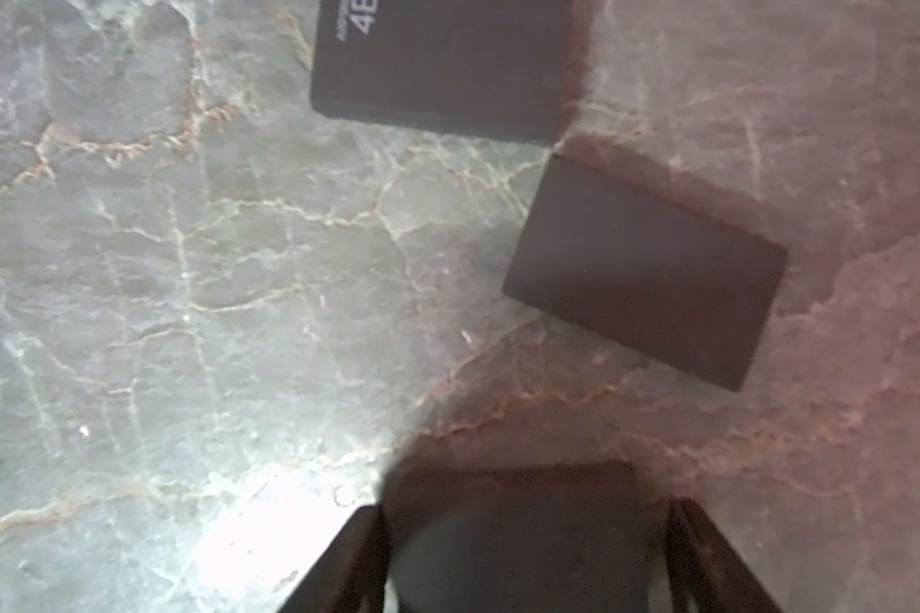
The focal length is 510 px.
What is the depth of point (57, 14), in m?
0.103
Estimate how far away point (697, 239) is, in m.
0.088
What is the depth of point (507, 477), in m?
0.094
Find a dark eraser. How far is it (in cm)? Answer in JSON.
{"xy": [441, 52], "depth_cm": 9.0}
